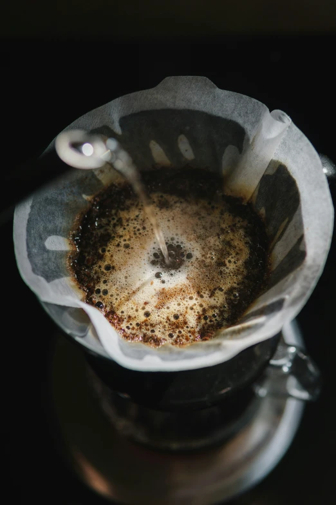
Q1. I'd like to know the width of the wet coffee slurry. (in inches) No need to be exact.
A1. About 3 inches.

Q2. How far into the scene is the wet coffee slurry, counting from the camera (inches)? No need to be exact.
A2. About 14 inches.

